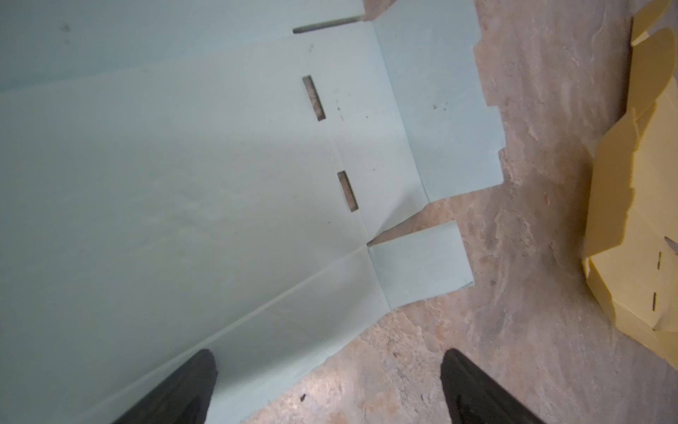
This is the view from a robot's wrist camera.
distance camera to the point at x=45, y=73: 3.2 inches
the point at x=492, y=266/the point at x=68, y=180 closer to camera: the point at x=68, y=180
sensor-to-point at x=193, y=292 distance: 3.9 inches
measured distance the point at x=167, y=37 to the point at x=68, y=180: 2.5 inches
camera depth of the point at x=382, y=47: 5.3 inches
estimated depth of the point at x=595, y=198: 7.3 inches
real distance the point at x=45, y=73 to the point at x=382, y=47: 5.8 inches
